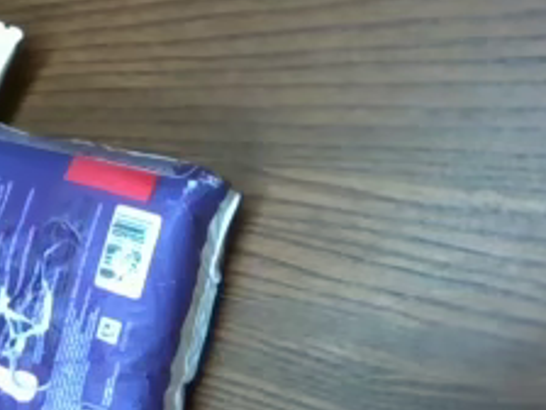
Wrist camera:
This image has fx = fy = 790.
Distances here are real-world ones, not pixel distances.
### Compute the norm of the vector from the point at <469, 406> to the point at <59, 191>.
0.174 m

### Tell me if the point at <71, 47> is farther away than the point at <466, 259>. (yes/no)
yes

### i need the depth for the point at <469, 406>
0.316 m

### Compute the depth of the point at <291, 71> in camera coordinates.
0.348 m

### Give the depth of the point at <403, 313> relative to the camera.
0.326 m

